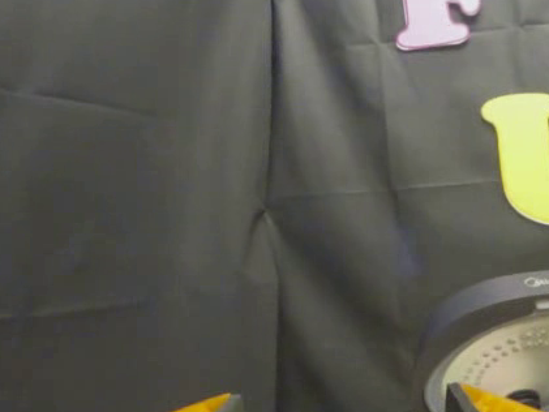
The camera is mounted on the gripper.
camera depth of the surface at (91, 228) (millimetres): 668
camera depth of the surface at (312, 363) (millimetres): 970
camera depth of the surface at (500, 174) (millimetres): 772
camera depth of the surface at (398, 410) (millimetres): 877
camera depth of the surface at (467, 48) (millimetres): 828
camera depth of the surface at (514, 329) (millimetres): 317
